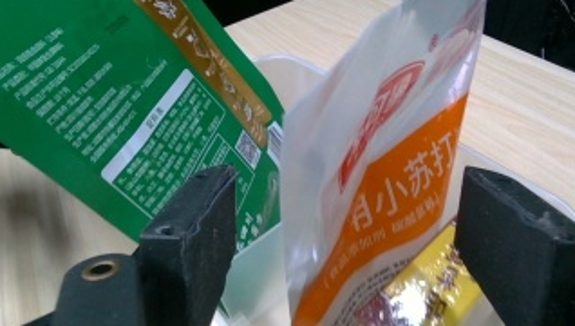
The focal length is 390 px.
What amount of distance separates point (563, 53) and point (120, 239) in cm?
147.1

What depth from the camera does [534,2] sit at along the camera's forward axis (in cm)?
106.5

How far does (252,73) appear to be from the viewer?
25.7cm

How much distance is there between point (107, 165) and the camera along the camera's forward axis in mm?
176

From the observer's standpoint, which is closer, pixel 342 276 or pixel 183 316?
pixel 183 316

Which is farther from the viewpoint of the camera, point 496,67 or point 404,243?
point 496,67

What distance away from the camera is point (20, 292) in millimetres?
290

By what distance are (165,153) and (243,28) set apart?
1.235 feet

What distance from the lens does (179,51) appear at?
213mm

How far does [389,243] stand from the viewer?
12.5 cm

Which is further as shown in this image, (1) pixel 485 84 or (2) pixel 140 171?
(1) pixel 485 84

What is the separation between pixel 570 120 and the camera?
324 mm

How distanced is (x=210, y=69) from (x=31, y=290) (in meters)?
0.21

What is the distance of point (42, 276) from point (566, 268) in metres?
0.33

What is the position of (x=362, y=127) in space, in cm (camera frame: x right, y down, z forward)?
(2.3, -1.1, 11.7)

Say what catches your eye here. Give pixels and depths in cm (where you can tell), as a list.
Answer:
- upright white-and-orange pouch [387, 171]: 11.8 cm
- gold-foil packet [414, 301]

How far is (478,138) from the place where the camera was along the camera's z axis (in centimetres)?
32.7

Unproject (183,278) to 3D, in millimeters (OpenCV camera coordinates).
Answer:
(-18, 20, 68)
